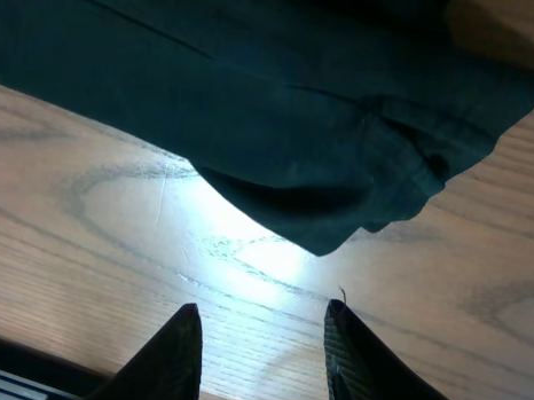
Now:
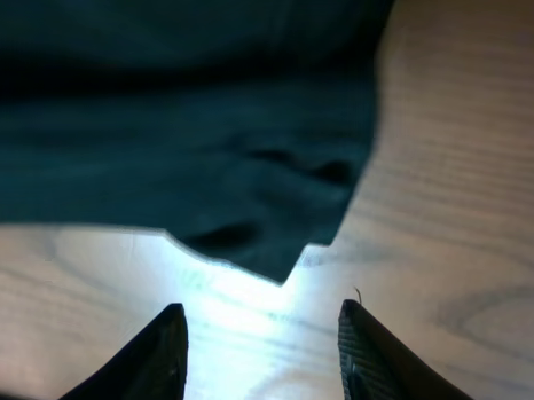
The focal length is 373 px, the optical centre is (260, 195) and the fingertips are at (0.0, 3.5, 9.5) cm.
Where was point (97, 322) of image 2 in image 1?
[121, 284]
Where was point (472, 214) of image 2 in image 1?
[522, 199]
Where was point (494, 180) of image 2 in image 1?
out of view
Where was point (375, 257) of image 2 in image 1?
[412, 236]
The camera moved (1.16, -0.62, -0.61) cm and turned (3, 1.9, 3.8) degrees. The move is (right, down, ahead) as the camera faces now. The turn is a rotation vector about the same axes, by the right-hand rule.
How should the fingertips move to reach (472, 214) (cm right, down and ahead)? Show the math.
In image 1: (522, 199)
Lens distortion: small
Corrected for the turn = (522, 199) rotated by (-3, -1.9, -3.8) degrees = (504, 202)
Disparity in x = 504 - 472 = 32 px
Pixels from centre = 504 - 260 = 244 px
Depth = (focal length * move right - pixels from centre * move ahead) / disparity = (373 * 1.16 - 244 * (-0.61)) / 32 = (432.68 - (-148.84)) / 32 = 581.52 / 32 = 18.2 cm
Right of the camera ~ 10.5 cm
Down from the camera ~ 1.0 cm
Offset = (right, down, depth) - fingertips = (10.5, 1.0, 18.2) - (0.0, 3.5, 9.5) = (10.5, -2.5, 8.7) cm
Would the fingertips close on that exact spot? no
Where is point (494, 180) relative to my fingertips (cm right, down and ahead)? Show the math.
In image 1: out of view, so can't triangulate
Estimated depth ~ 16.6 cm
Right of the camera = (x - centre x) * depth / focal length = (494 - 260) * 16.6 / 373 = 10.4 cm
Down from the camera = (y - centre y) * depth / focal length = (180 - 195) * 16.6 / 373 = -0.7 cm
Offset = (right, down, depth) - fingertips = (10.4, -0.7, 16.6) - (0.0, 3.5, 9.5) = (10.4, -4.2, 7.1) cm
Would the fingertips close on that exact spot? no
